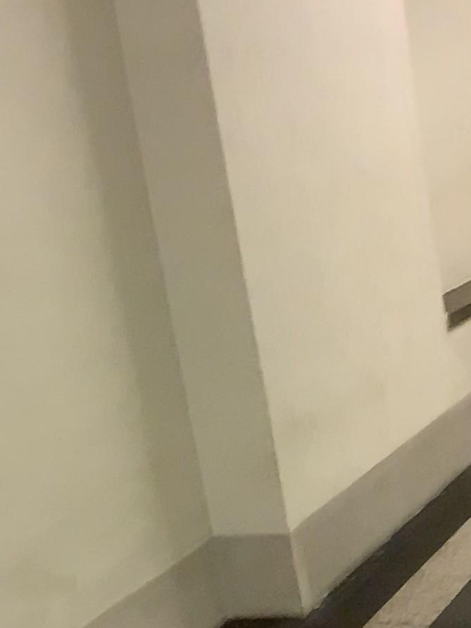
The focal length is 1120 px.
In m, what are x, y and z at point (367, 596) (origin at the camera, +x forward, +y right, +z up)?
(3.76, 0.45, -0.95)

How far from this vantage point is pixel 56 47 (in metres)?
3.33

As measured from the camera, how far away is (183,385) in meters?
3.66

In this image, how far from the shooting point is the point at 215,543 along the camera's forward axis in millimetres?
3705

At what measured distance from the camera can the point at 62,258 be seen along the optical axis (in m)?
3.25

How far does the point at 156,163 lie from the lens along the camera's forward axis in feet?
11.7

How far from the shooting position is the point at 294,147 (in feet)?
13.2

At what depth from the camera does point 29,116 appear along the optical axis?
10.4ft

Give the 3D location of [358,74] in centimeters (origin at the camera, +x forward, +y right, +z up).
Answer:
(457, 47, 94)

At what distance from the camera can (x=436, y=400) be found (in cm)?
493

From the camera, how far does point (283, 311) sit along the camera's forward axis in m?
3.81
